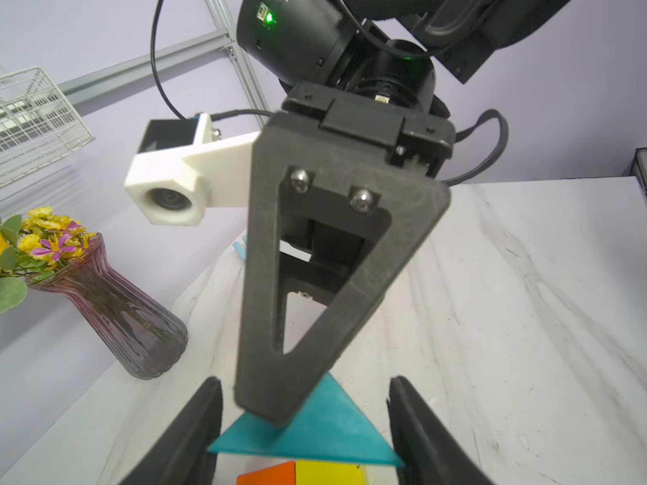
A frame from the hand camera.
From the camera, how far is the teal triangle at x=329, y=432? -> 7.7 cm
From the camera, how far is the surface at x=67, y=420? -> 41.9 cm
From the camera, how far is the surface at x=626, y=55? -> 40.5 cm
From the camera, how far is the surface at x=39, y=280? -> 30.7 cm
